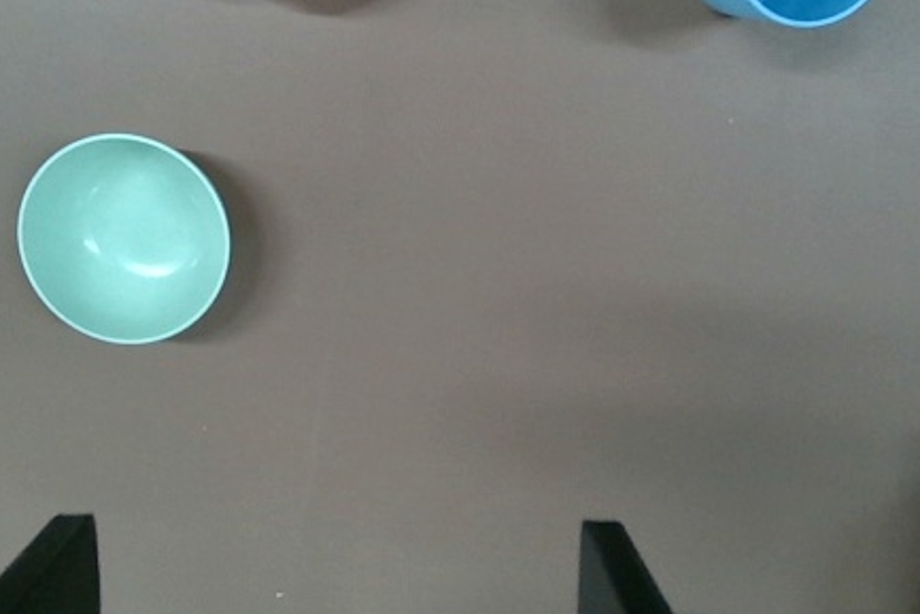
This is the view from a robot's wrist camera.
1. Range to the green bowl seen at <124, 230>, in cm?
56.5 centimeters from the camera.
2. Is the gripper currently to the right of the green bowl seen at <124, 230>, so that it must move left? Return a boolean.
True
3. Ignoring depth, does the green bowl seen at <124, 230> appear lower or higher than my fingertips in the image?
The green bowl seen at <124, 230> is higher in the image.
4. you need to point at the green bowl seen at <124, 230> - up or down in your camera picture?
It has to go up to point at the green bowl seen at <124, 230>.
